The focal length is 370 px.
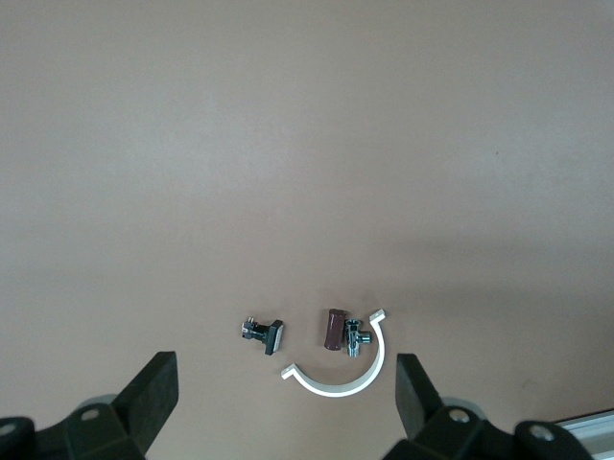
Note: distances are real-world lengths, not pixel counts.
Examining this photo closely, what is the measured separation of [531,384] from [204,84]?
0.726 meters

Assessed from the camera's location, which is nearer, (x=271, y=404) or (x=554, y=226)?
(x=554, y=226)

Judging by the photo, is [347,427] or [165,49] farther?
[347,427]

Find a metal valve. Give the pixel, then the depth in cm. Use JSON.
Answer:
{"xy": [353, 338], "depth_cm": 60.2}

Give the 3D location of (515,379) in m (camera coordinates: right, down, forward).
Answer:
(0.343, 0.242, 0.615)

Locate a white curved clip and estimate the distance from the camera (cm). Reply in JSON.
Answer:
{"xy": [335, 391], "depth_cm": 61.8}

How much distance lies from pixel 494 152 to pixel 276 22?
0.392 metres

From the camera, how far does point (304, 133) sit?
58.5 cm

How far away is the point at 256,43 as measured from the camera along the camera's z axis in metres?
0.572

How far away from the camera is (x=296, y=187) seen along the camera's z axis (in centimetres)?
59.7

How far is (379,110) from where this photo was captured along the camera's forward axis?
1.888ft

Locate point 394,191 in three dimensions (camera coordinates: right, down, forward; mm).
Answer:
(134, -68, 589)

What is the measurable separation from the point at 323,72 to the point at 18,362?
726 millimetres

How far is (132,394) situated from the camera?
0.117 metres

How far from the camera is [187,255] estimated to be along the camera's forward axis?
619 millimetres

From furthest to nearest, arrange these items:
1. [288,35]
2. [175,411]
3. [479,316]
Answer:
[175,411]
[479,316]
[288,35]

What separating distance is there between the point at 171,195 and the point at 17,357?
41.0 cm

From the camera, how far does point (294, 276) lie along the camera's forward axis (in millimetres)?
614

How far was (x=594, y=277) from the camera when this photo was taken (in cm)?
58.9
